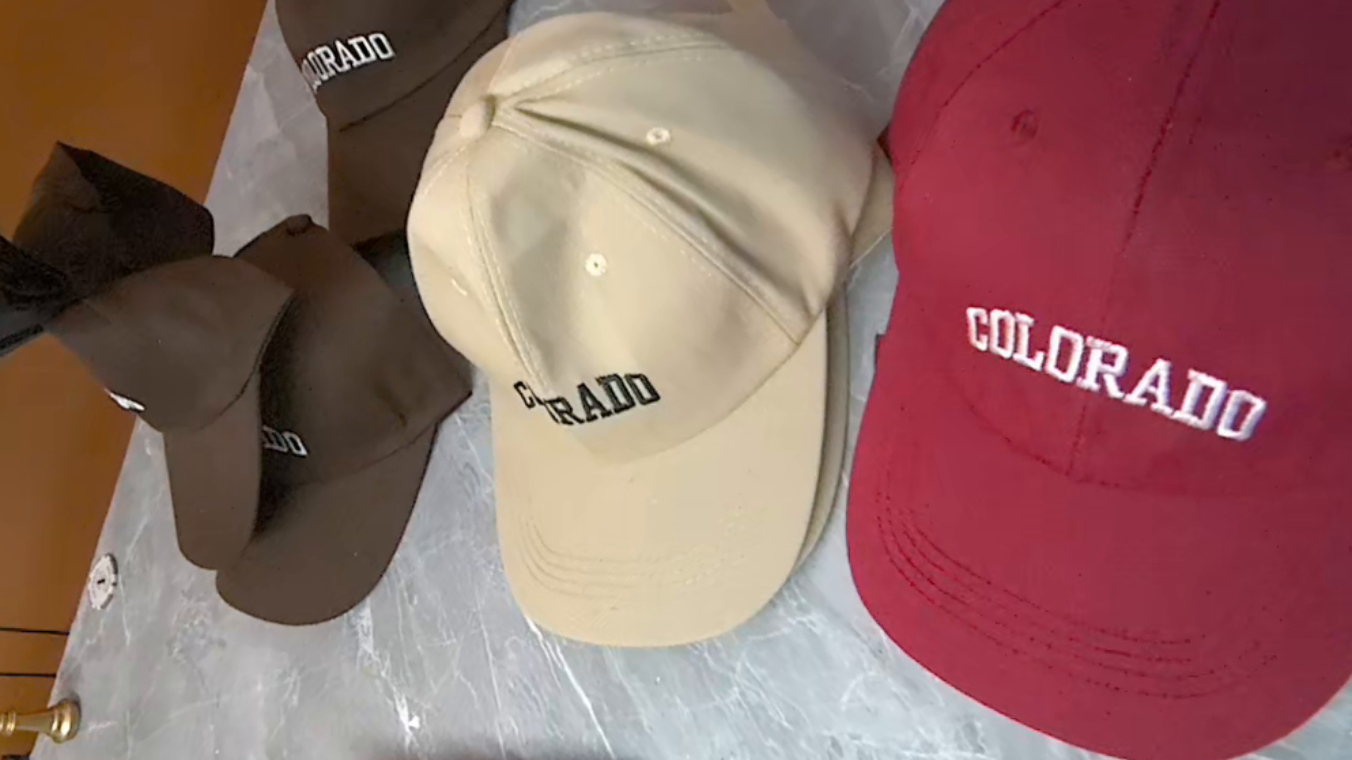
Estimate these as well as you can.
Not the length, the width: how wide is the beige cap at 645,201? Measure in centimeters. 18.3 centimeters
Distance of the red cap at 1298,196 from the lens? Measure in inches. 8.4 inches
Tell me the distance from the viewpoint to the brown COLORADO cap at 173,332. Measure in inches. 16.6 inches
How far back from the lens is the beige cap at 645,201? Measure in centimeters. 34.2 centimeters
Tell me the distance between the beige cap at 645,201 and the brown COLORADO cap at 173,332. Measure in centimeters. 22.8 centimeters
